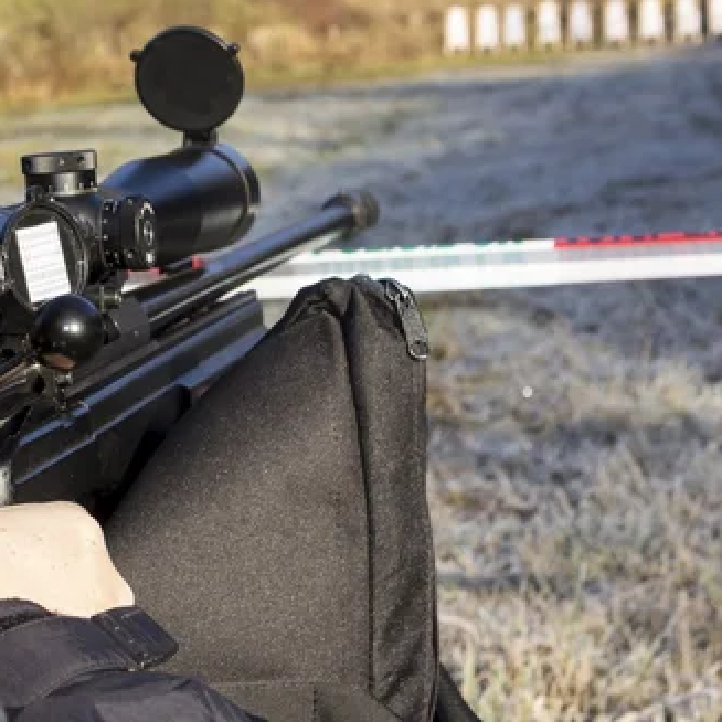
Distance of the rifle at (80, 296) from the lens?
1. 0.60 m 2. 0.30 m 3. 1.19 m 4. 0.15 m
3
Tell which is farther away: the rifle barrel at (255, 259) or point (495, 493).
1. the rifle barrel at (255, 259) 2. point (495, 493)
2
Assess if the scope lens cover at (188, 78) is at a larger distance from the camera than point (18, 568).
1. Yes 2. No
1
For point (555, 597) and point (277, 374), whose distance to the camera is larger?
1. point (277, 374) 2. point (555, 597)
2
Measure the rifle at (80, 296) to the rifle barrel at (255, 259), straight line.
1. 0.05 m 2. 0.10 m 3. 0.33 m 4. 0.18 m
3
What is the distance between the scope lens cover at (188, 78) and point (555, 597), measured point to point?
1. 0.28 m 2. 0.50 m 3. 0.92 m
2
